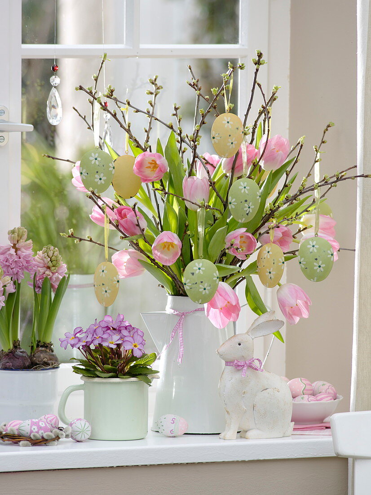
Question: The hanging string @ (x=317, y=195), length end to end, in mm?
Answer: 127 millimetres end to end.

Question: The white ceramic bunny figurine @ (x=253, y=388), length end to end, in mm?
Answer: 174 millimetres end to end.

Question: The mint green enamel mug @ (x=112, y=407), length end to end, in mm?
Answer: 134 millimetres end to end.

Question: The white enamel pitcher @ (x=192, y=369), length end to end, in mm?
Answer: 218 millimetres end to end.

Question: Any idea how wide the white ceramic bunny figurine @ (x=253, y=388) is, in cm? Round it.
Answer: About 10 centimetres across.

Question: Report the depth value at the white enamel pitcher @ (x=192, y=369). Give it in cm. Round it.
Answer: It's roughly 148 centimetres from the lens.

